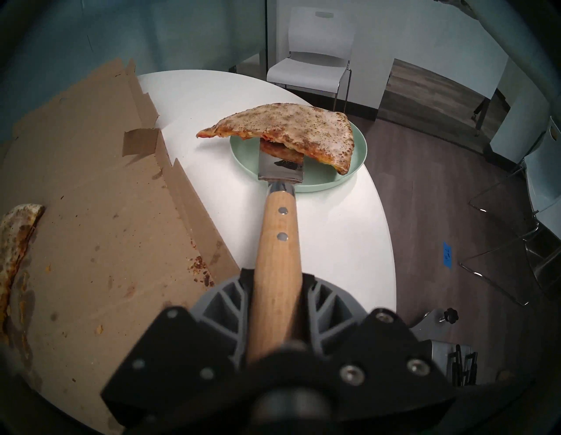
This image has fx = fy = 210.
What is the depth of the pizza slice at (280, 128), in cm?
25.7
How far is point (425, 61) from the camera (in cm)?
154.4
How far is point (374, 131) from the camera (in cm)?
166.8
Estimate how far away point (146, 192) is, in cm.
24.9
